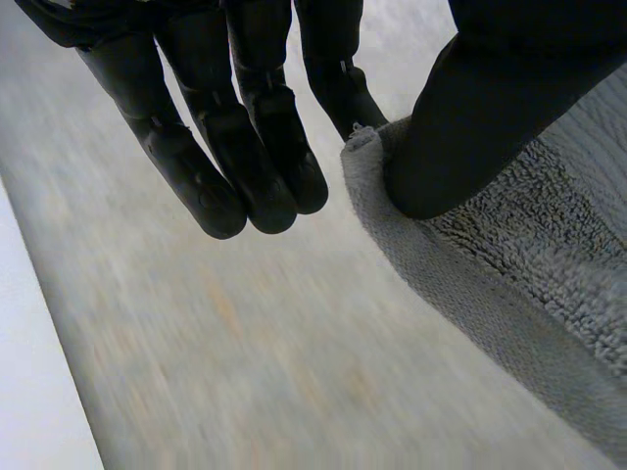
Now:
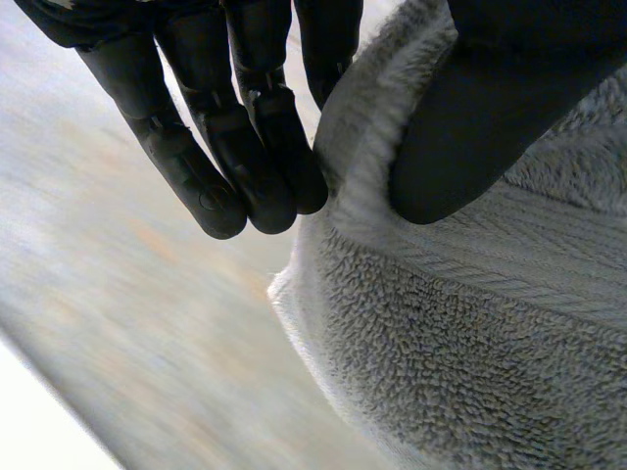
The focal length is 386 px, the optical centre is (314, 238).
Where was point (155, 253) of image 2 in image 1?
[222, 320]
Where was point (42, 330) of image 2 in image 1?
[98, 360]
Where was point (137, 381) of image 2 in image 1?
[167, 441]
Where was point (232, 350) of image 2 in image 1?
[267, 442]
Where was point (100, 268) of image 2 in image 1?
[168, 319]
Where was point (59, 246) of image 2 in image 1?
[139, 286]
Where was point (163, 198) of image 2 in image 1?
[245, 271]
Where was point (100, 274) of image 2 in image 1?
[167, 324]
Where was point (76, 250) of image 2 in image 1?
[153, 294]
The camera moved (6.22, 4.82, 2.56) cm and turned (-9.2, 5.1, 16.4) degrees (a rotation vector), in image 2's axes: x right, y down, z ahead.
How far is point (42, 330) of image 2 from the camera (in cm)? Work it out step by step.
Same point in image 1: (98, 360)
Lens distortion: small
With the camera's turn undone = (98, 360) rotated by (9.2, -5.1, -16.4) degrees = (99, 360)
Shift in x = 99 - 42 = 57 px
Pixels from centre = 99 - 314 = -215 px
Depth = (focal length * move right - pixels from centre * move ahead) / shift = (386 * 6.22 - (-215) * 2.56) / 57 = (2400.92 - (-550.4)) / 57 = 2951.32 / 57 = 51.8 cm
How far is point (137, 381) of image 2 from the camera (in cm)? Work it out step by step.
Same point in image 1: (167, 441)
Lens distortion: small
With the camera's turn undone = (167, 441) rotated by (9.2, -5.1, -16.4) degrees = (192, 408)
Shift in x = 192 - 137 = 55 px
Pixels from centre = 192 - 314 = -122 px
Depth = (focal length * move right - pixels from centre * move ahead) / shift = (386 * 6.22 - (-122) * 2.56) / 55 = (2400.92 - (-312.32)) / 55 = 2713.24 / 55 = 49.3 cm
